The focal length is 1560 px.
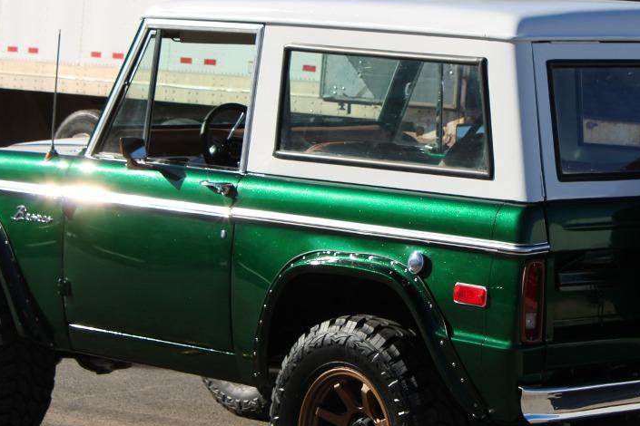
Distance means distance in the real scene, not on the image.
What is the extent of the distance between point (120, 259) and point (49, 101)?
9.26 meters

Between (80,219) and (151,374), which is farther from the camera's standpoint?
(151,374)

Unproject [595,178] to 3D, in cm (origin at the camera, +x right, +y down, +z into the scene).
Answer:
(90, -11, 505)

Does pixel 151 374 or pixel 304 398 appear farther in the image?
pixel 151 374

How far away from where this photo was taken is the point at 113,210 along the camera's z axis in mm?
6077

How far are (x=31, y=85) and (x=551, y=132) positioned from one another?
33.0ft

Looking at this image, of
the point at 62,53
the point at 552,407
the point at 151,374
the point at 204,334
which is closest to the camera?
the point at 552,407

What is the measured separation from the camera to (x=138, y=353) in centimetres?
607

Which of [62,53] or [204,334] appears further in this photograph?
[62,53]

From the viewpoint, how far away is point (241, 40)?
229 inches

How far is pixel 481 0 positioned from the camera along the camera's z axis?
5601 mm

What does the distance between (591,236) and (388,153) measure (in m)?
0.78

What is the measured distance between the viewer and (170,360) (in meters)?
5.95

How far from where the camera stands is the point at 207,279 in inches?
225

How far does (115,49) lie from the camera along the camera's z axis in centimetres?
1357

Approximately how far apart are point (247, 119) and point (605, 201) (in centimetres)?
141

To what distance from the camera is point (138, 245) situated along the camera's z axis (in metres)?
5.96

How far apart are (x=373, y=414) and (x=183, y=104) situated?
170 centimetres

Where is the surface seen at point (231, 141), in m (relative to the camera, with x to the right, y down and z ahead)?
(-0.34, -0.27, 5.92)

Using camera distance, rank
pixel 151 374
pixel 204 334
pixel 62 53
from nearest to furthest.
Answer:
pixel 204 334
pixel 151 374
pixel 62 53

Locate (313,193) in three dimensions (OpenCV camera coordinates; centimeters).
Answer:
(-2, -7, 539)

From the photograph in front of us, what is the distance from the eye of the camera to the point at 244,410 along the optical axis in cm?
743

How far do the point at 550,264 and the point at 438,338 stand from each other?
43 cm
